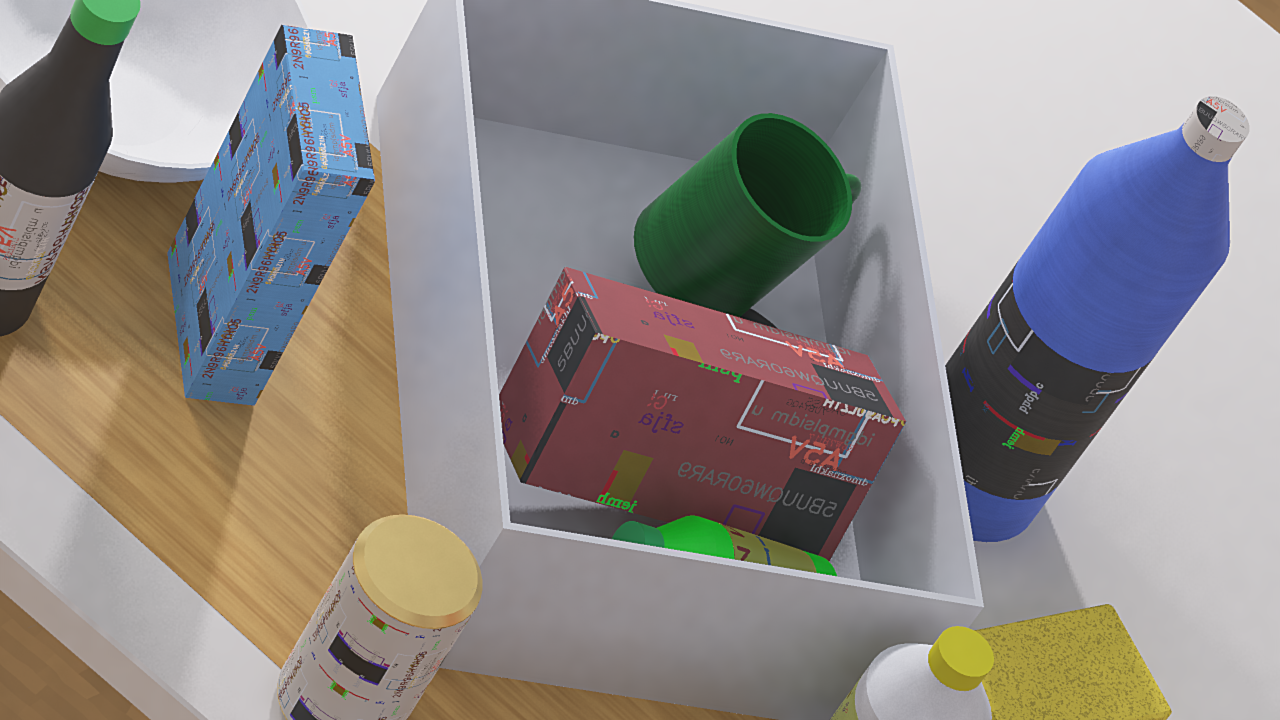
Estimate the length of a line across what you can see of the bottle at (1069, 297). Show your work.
True span ≈ 8.7 cm
Edge pixels: (1019, 260), (1153, 358)
Apparent span = sqrt((1153 - 1019)^2 + (358 - 260)^2) = 166 px
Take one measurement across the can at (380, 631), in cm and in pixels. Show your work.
True span ≈ 6.5 cm
Edge pixels: (322, 598), (439, 666)
Apparent span = sqrt((439 - 322)^2 + (666 - 598)^2) = 135 px
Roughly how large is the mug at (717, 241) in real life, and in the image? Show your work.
True span ≈ 12.0 cm
Edge pixels: (659, 293), (827, 146)
Apparent span = sqrt((827 - 659)^2 + (293 - 146)^2) = 223 px
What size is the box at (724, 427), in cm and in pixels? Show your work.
True span ≈ 19.8 cm
Edge pixels: (514, 366), (878, 472)
Apparent span = sqrt((878 - 514)^2 + (472 - 366)^2) = 379 px
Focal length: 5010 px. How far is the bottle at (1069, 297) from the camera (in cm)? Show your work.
Depth = focal length * true span / apparent span = 5010 * 8.7 / 166 = 262.6 cm
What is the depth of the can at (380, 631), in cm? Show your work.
Depth = focal length * true span / apparent span = 5010 * 6.5 / 135 = 241.2 cm
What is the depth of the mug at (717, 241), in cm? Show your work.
Depth = focal length * true span / apparent span = 5010 * 12.0 / 223 = 269.6 cm
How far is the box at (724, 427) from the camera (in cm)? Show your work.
Depth = focal length * true span / apparent span = 5010 * 19.8 / 379 = 261.7 cm
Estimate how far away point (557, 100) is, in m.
2.767
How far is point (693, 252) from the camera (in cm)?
266.6
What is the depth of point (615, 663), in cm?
253.9
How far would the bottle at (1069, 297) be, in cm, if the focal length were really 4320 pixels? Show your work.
Depth = focal length * true span / apparent span = 4320 * 8.7 / 166 = 226.4 cm
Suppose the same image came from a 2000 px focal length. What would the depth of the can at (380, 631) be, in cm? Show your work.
Depth = focal length * true span / apparent span = 2000 * 6.5 / 135 = 96.3 cm
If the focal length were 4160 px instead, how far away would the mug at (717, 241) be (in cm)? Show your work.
Depth = focal length * true span / apparent span = 4160 * 12.0 / 223 = 223.9 cm
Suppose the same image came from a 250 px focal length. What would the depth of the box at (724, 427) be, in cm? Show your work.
Depth = focal length * true span / apparent span = 250 * 19.8 / 379 = 13.1 cm
